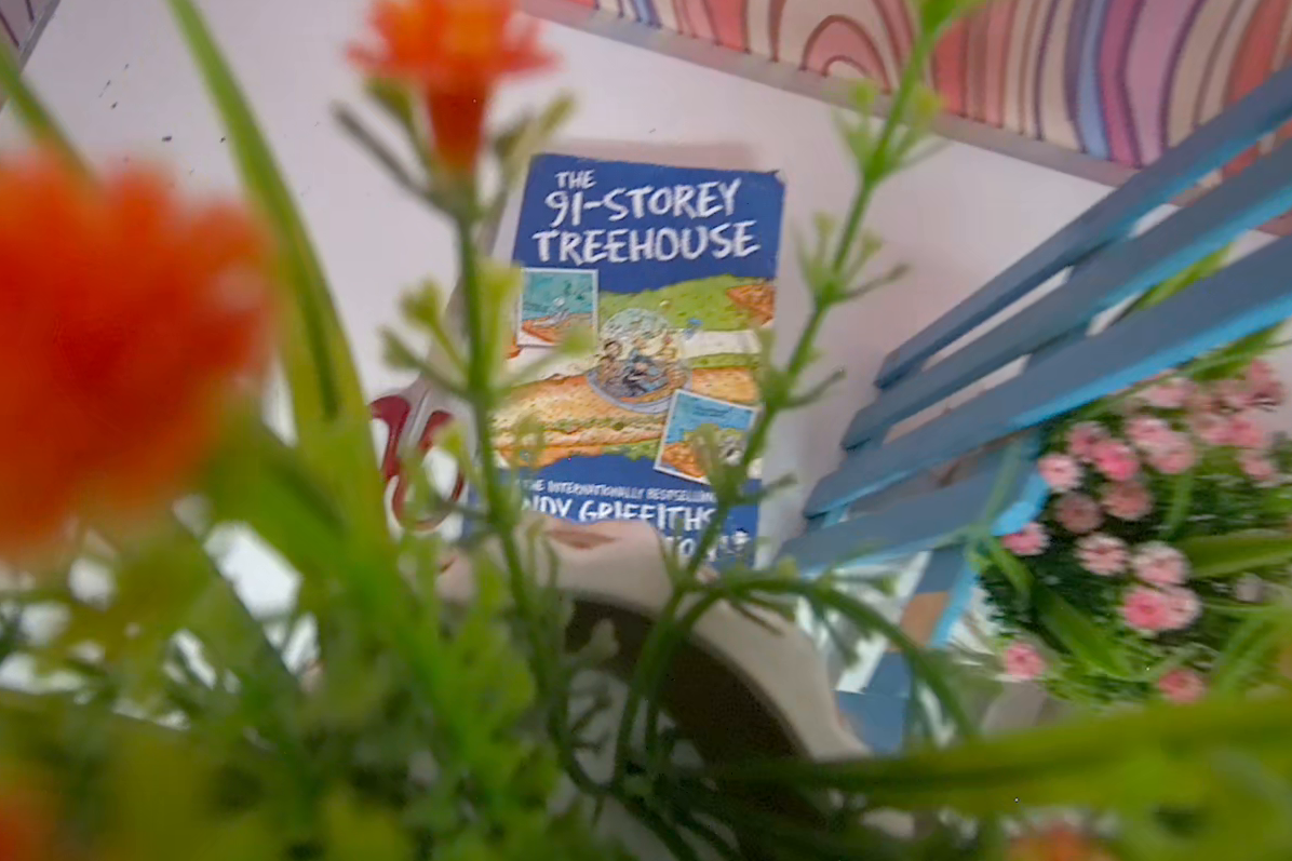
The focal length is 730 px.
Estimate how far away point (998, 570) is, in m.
0.20
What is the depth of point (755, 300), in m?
0.35
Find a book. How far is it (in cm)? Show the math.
Location: (648, 244)
Edge pixels: (619, 519), (654, 162)
Span in the image = √((654 - 619)² + (519 - 162)²) = 359 px
Actual span ≈ 17.4 cm
Distance from the camera = focal length · actual span / span in the image = 730 · 17.4 / 359 = 35.4 cm
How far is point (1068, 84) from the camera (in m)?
0.43
